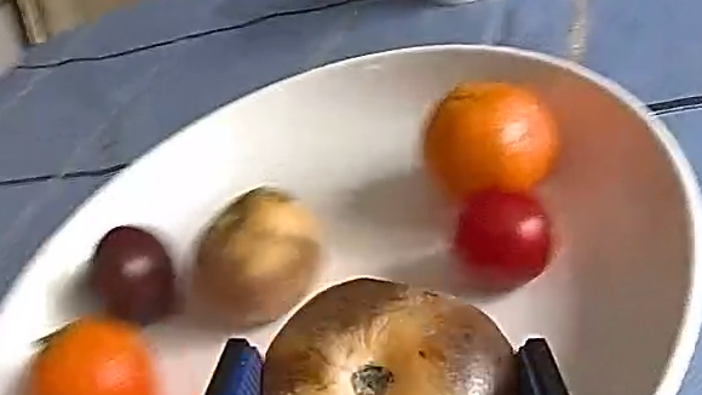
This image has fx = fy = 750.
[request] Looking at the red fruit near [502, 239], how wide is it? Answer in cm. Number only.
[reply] 3
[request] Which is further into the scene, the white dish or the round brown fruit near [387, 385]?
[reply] white dish
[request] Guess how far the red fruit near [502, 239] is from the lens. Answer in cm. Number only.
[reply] 22
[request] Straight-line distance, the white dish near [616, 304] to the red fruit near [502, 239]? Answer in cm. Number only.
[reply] 4
